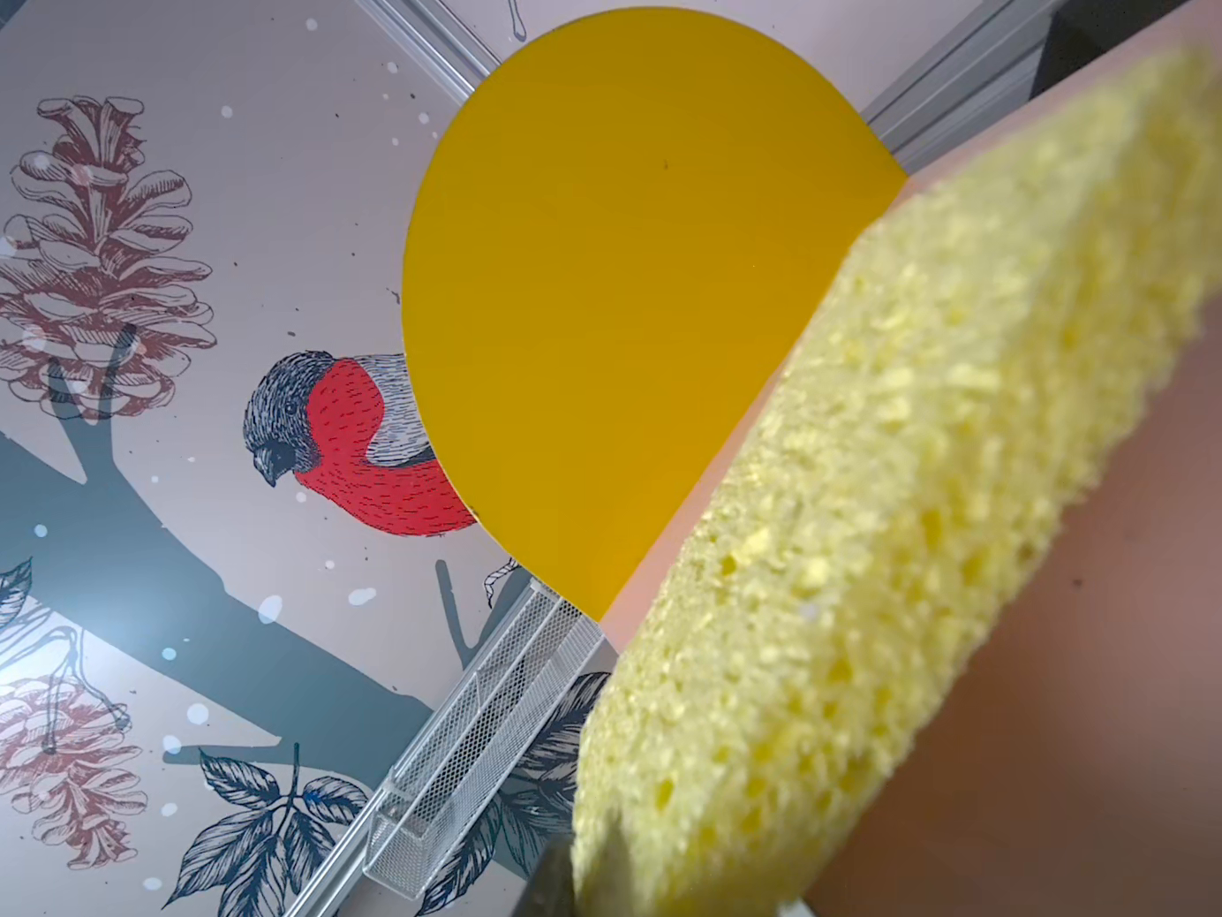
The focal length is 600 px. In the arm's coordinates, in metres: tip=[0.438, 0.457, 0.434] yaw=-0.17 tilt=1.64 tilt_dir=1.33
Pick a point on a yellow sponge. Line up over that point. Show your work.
Yellow sponge: at (1005, 322)
Where the gripper would land: (633, 862)
Gap right in the picture ≈ 0.080 m
Gap up in the picture ≈ -0.012 m, after correcting for the viewing angle (in raw pixels, the point is above the landing spot)
Picture right, in the arm's axes = (cos(yaw), sin(yaw)) = (cos(-0.17), sin(-0.17)) = (0.986, -0.169)
Picture up, in the arm's axes = (-sin(yaw), cos(yaw)) = (0.169, 0.986)
Move = gap right × picture right + gap up × picture up = 0.080 × (0.986, -0.169) + (-0.012) × (0.169, 0.986) = (0.077, -0.025) m
Goal = tip + move = (0.438, 0.457) + (0.077, -0.025) = (0.515, 0.432) m
Length of the move = √(0.077² + (-0.025)²) = 0.081 m
Lined up to begin with (within 0.02 m)? 0.081 ≥ 0.02, so no
